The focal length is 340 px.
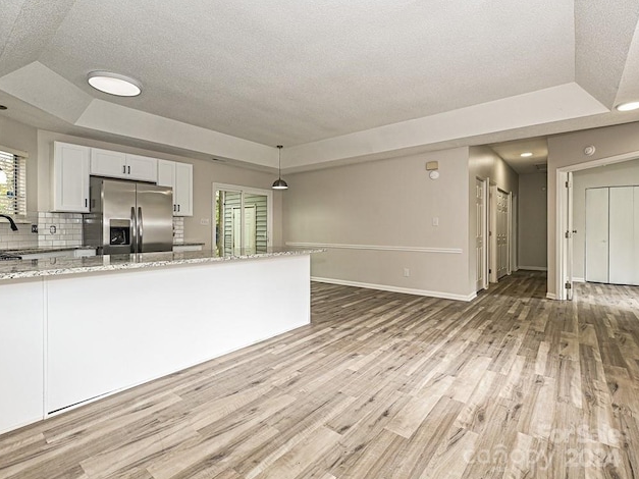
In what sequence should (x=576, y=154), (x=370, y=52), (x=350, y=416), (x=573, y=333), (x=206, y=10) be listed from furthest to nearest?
(x=576, y=154) > (x=573, y=333) > (x=370, y=52) > (x=206, y=10) > (x=350, y=416)

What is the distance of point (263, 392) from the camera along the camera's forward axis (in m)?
2.34

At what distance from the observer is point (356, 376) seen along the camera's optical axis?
261cm

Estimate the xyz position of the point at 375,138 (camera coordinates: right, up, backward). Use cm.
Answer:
(90, 164, -543)

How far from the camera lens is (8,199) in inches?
153

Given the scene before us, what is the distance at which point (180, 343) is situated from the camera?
272cm

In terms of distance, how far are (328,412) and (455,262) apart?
3930 mm

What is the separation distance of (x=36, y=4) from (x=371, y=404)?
131 inches

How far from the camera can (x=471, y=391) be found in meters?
2.37

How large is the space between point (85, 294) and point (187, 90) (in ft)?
8.67

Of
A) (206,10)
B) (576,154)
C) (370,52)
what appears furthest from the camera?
(576,154)

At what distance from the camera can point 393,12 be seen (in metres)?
2.47

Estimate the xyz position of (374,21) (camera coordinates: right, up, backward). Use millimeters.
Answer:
(421, 1671, -2583)

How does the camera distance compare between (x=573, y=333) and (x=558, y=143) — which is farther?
(x=558, y=143)

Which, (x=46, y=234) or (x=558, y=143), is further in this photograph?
(x=558, y=143)

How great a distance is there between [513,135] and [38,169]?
610 cm

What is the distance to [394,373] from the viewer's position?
105 inches

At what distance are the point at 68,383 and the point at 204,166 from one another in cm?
458

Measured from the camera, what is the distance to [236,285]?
125 inches

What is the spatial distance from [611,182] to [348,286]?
546 centimetres

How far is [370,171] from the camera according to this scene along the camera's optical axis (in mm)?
6285

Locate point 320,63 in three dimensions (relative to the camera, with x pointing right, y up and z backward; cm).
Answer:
(1, 170, -324)

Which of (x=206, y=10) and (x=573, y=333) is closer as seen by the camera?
(x=206, y=10)
